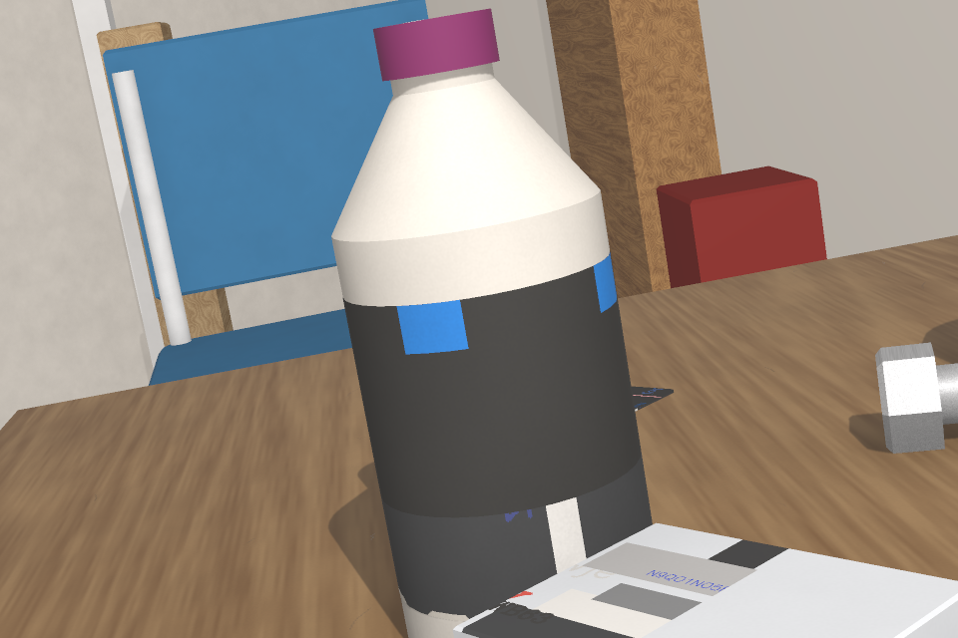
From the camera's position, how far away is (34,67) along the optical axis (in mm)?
3096

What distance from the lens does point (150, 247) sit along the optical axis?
1.930 m

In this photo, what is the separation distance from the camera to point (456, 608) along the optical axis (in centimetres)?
36.9

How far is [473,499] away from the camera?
0.359 meters

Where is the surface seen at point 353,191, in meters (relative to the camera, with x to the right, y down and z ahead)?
(-0.031, -0.032, 0.370)

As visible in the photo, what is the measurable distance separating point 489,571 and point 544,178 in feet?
0.318

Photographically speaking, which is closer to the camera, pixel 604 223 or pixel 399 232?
pixel 399 232

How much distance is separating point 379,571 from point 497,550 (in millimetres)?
104

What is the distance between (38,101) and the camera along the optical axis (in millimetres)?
3103

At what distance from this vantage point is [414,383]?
358 mm

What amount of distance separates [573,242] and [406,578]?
0.098 metres

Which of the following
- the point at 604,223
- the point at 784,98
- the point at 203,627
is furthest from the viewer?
the point at 784,98

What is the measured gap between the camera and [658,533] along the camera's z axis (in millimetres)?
366

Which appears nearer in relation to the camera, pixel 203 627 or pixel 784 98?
pixel 203 627

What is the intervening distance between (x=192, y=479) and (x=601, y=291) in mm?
280

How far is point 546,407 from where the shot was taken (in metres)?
0.356

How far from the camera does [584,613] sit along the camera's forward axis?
326 mm

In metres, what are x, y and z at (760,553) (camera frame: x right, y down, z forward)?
(0.065, 0.054, 0.342)

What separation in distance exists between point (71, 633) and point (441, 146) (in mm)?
203

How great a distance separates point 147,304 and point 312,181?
1.303m

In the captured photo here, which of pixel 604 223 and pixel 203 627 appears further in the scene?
pixel 203 627

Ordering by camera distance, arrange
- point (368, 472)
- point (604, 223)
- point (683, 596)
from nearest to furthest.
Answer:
point (683, 596)
point (604, 223)
point (368, 472)

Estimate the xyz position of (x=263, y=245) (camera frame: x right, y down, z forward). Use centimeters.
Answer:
(-28.4, -9.7, 195.6)
